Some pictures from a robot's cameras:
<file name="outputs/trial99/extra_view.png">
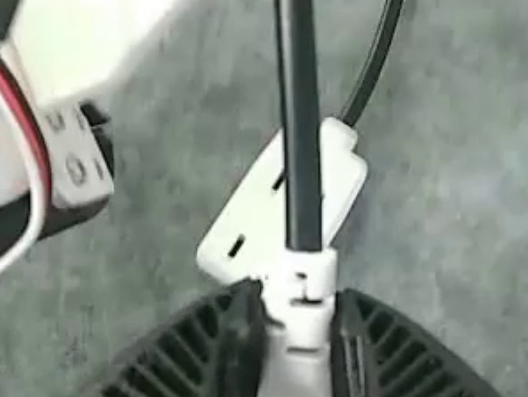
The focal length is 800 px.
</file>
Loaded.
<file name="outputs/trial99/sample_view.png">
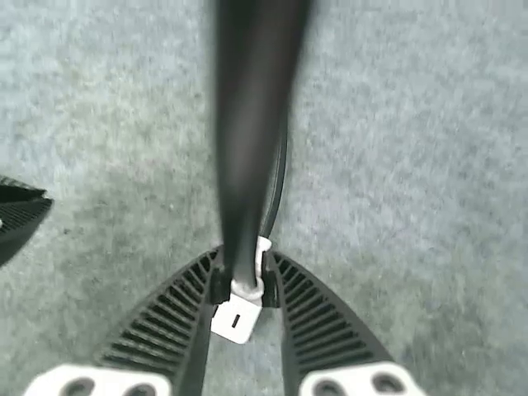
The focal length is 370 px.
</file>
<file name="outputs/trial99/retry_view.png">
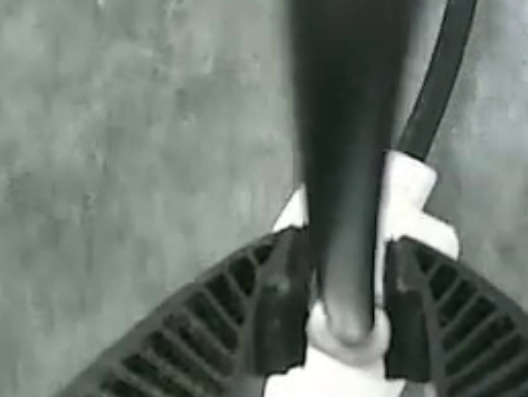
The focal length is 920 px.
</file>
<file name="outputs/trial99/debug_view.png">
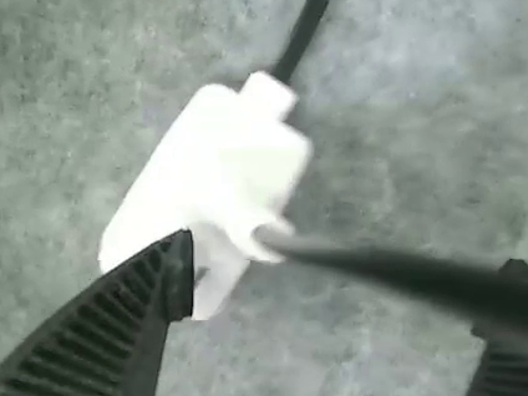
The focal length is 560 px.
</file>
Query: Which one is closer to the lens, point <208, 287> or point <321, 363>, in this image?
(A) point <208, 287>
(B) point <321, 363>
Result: (A) point <208, 287>
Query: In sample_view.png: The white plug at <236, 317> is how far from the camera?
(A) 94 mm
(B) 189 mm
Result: (B) 189 mm
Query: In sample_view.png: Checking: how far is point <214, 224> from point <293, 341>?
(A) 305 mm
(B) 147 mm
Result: (B) 147 mm
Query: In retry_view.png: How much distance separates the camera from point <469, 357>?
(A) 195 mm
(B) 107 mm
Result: (B) 107 mm
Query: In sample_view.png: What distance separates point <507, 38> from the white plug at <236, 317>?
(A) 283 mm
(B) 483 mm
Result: (A) 283 mm
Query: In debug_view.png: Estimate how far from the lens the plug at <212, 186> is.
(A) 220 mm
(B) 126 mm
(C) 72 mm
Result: (B) 126 mm
